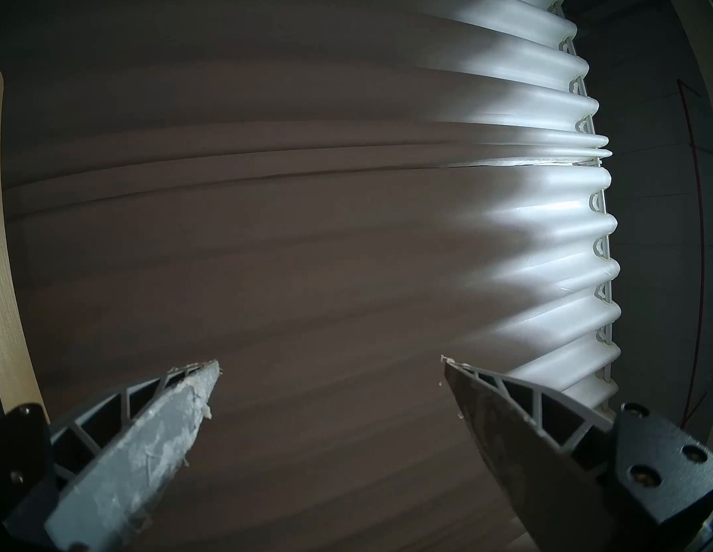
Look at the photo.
Between the spot at pixel 181,432 and the spot at pixel 590,82, the nearer to the camera turns out to be the spot at pixel 181,432.
The estimated depth of the spot at pixel 561,109 from the camera is one hundred thirty-five centimetres.
When the spot at pixel 118,152 and the spot at pixel 355,306 are compared by distance to the camera, the closer is the spot at pixel 118,152.
The z-distance from the camera to the spot at pixel 229,396 is eighty-eight centimetres.
The distance separating the spot at pixel 118,152 and the spot at pixel 561,109 is roughly one hundred seventy-three centimetres.
The spot at pixel 537,37 sits one hundred thirty-one centimetres from the camera.
The spot at pixel 229,396 lies at a distance from the spot at pixel 590,82 of about two hundred thirty-five centimetres.
